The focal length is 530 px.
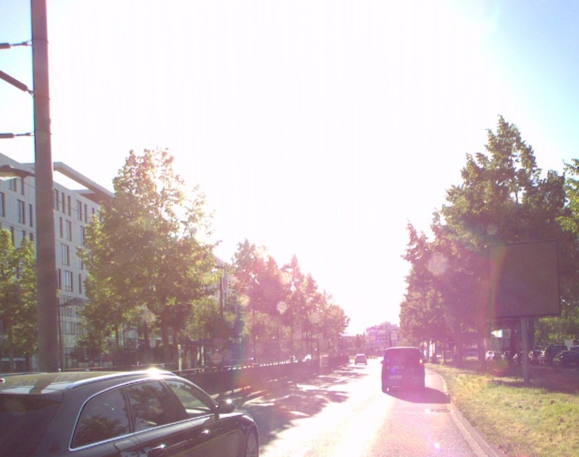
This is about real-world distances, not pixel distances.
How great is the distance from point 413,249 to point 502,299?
52.0 feet

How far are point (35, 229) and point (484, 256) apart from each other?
17.4m

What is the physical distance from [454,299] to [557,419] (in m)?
26.3

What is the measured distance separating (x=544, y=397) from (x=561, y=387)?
10.5ft

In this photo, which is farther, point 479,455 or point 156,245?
point 156,245

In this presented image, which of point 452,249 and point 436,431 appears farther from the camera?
point 452,249

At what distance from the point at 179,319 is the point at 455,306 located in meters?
23.2

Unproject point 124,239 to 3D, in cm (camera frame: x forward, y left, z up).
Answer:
(1429, 393, -37)

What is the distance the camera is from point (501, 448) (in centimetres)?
689

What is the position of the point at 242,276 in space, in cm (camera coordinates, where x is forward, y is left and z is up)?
(2438, 192, -218)

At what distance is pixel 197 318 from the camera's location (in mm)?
46460

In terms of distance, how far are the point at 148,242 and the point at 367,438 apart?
8.58m

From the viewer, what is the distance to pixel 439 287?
31.1 metres

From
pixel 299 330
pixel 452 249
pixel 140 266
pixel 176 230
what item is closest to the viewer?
pixel 140 266

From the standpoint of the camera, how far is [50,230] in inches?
426

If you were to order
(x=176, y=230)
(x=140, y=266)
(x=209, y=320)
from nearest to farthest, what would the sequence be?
1. (x=140, y=266)
2. (x=176, y=230)
3. (x=209, y=320)

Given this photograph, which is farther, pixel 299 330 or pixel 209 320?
pixel 209 320

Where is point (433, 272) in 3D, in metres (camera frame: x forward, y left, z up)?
(32.60, -9.14, -2.57)

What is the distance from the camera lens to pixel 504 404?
1159 centimetres

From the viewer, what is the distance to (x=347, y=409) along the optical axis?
14366mm

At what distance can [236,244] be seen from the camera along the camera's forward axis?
24923mm

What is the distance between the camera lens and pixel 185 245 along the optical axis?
15091mm

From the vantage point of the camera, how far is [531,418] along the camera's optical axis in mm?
9060
